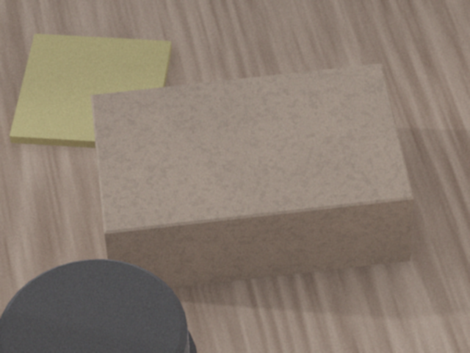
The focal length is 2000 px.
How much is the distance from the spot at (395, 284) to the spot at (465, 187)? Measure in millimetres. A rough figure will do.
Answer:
Approximately 56mm
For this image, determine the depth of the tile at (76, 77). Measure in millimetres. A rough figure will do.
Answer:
Approximately 827mm
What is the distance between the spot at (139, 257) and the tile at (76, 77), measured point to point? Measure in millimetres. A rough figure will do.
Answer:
Approximately 115mm
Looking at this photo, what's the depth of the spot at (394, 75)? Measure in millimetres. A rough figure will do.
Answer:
Approximately 828mm
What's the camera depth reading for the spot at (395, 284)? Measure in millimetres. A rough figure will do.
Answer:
Approximately 757mm
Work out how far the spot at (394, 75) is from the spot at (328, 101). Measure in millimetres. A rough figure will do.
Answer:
Approximately 69mm
